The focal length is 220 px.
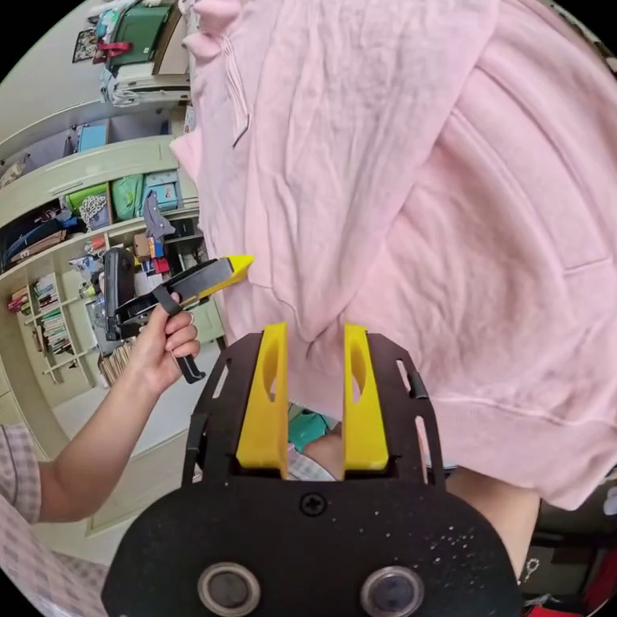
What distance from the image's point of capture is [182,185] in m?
1.515

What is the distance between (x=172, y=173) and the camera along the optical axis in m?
1.533

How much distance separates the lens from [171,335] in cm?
22.8

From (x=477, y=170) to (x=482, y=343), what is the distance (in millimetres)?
91

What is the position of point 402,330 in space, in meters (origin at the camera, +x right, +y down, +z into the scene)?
(0.063, 0.014, 0.142)

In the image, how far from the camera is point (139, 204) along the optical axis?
4.571ft

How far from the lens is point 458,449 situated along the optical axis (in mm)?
130

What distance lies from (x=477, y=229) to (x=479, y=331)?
55mm

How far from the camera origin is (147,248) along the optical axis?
1.451 meters

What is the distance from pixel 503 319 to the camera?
0.090m

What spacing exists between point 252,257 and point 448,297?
18.8 centimetres

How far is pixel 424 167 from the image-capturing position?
0.099m

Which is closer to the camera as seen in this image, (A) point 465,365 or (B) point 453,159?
(B) point 453,159

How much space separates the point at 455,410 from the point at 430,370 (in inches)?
1.47

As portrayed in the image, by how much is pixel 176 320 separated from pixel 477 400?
28.6 centimetres

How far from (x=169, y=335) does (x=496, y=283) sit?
0.293 metres

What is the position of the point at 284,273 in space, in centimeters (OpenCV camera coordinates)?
(-2.3, -3.2, 20.5)

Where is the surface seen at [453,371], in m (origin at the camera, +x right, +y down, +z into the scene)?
(0.093, 0.039, 0.122)

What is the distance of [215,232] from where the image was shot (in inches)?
11.85
